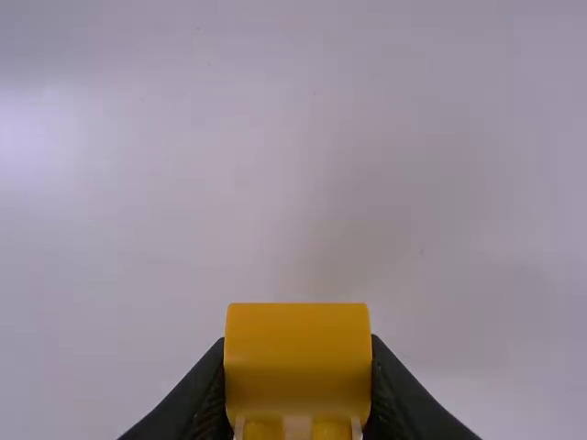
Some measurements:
From where the picture was taken, the block seen at (299, 354) is about 8.1 cm away.
Measured from the camera, the surface at (115, 365) is 18.3 cm away.
Along the camera's viewing axis, the surface at (494, 54) is 13.7 cm out.
The surface at (123, 138) sits 16.1 cm from the camera.
The distance from the camera to the surface at (341, 126) comes out to 14.8 cm.
Relative to the camera, the surface at (421, 257) sits at a depth of 15.4 cm.
The z-distance from the camera to the surface at (260, 169) is 15.5 cm.
